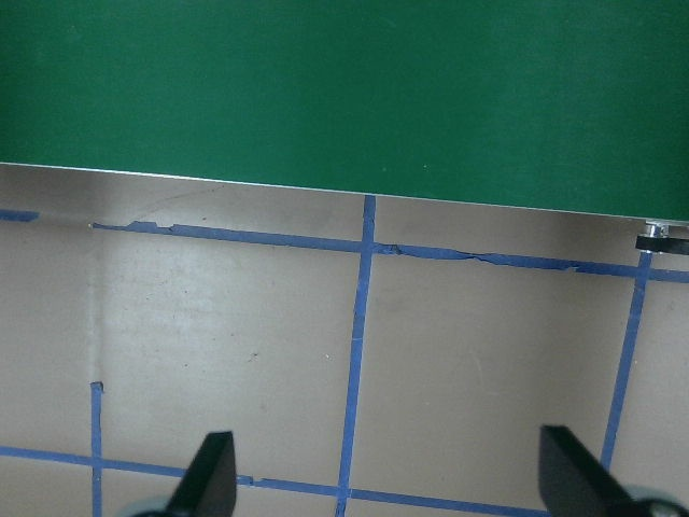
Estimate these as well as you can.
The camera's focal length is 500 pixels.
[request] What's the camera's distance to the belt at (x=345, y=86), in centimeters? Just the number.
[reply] 35.2
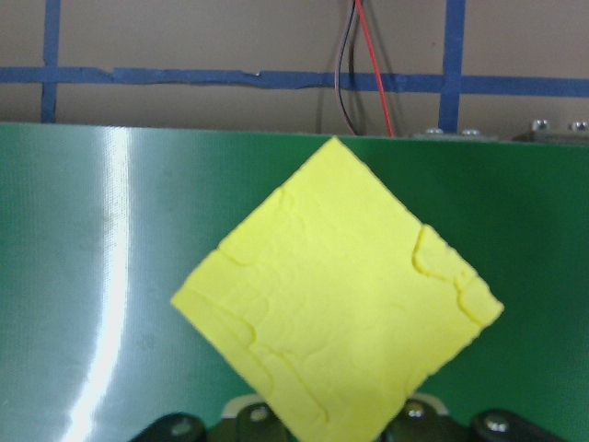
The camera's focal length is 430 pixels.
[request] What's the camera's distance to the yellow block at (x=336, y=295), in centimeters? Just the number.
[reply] 11.3
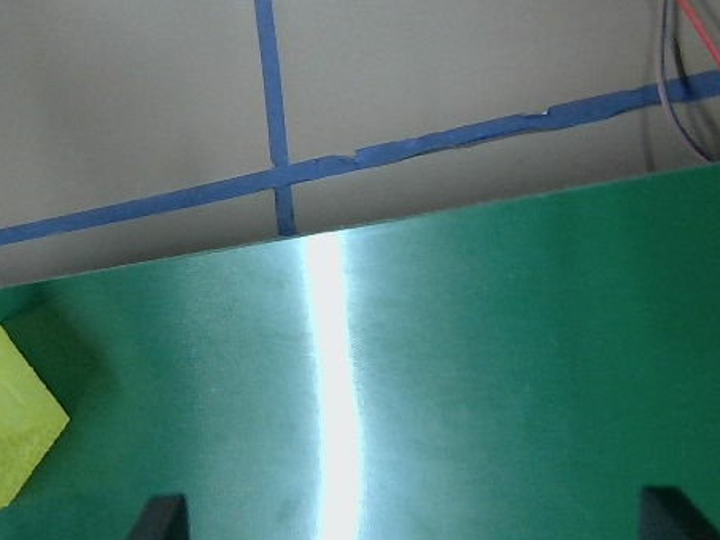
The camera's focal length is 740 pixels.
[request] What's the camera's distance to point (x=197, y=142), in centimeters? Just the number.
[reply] 38.4
